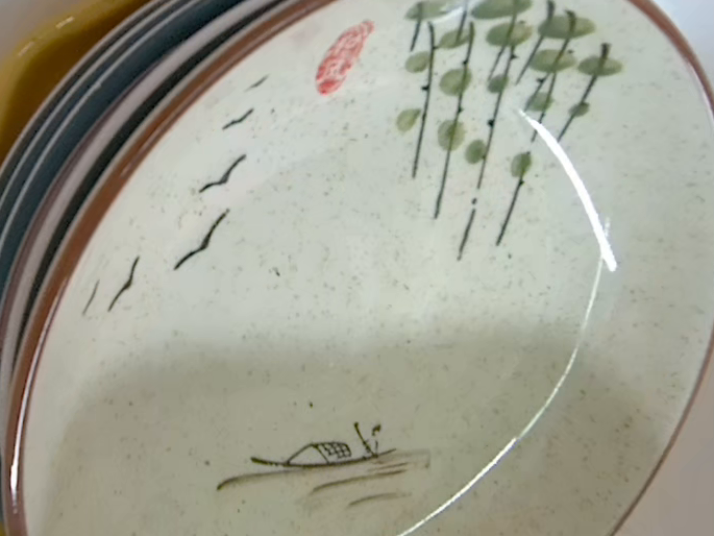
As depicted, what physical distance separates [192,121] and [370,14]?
3.7 centimetres

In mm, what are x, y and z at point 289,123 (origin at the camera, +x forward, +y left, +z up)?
(139, 14, 27)

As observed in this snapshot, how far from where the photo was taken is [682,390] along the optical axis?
0.691ft

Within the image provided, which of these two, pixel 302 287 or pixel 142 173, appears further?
pixel 302 287

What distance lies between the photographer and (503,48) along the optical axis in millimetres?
152

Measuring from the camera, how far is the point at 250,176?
0.462 feet

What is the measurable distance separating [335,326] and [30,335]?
0.261 ft

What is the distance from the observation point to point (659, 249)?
194mm

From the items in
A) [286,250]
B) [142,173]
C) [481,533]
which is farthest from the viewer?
[481,533]

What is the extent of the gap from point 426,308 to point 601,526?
0.08 meters

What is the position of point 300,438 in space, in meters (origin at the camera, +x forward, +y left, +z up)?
(0.182, 0.016, -0.039)

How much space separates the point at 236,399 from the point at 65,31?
8.8 cm

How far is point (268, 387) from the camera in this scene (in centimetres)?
17.1

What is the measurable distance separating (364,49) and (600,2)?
0.05 meters

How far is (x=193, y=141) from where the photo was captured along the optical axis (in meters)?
0.12

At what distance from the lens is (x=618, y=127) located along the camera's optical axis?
174mm

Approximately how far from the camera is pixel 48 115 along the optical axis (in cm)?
12.4

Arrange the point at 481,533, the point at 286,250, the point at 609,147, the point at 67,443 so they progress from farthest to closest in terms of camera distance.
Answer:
the point at 481,533 > the point at 609,147 > the point at 286,250 > the point at 67,443

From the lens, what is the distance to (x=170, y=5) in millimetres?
124

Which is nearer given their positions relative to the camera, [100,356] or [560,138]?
[100,356]

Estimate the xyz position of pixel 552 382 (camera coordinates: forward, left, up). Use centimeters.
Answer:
(20.9, -4.8, -2.7)

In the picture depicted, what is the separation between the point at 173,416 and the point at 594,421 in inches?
4.48

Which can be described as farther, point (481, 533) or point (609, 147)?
point (481, 533)
